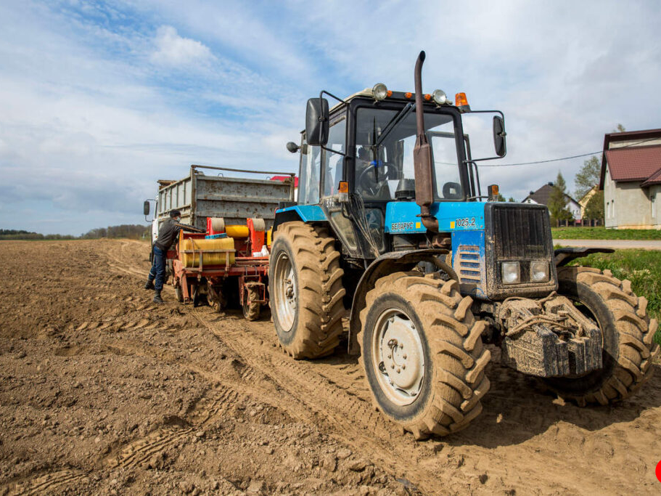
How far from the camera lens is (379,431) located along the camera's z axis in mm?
3536

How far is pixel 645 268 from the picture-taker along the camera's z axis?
361 inches

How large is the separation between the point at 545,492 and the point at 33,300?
830 cm

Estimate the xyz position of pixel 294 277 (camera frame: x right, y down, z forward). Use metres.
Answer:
(-0.42, 0.34, 5.42)

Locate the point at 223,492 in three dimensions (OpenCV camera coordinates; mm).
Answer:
(-589, 1346, 2592)

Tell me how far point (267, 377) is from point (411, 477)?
210cm

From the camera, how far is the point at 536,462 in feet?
10.3

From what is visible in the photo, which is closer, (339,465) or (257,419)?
(339,465)

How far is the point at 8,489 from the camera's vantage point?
8.26 ft

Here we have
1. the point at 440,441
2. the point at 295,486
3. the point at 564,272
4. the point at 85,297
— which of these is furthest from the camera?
the point at 85,297

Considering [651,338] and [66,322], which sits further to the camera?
[66,322]

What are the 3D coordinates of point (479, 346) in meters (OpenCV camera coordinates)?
(0.96, 0.63, 3.04)

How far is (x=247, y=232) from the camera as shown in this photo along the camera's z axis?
9.78m

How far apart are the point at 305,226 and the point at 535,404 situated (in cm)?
291

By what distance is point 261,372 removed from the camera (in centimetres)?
484

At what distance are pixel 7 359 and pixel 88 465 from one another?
97.5 inches

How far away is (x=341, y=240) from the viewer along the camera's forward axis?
4.86 meters

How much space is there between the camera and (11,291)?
8.77 metres

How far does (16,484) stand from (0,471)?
0.18 metres

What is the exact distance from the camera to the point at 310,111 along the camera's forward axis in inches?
171

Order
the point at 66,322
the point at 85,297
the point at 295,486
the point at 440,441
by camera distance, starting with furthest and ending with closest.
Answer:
the point at 85,297 > the point at 66,322 > the point at 440,441 > the point at 295,486

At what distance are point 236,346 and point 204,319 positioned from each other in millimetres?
1927

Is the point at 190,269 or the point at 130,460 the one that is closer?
the point at 130,460
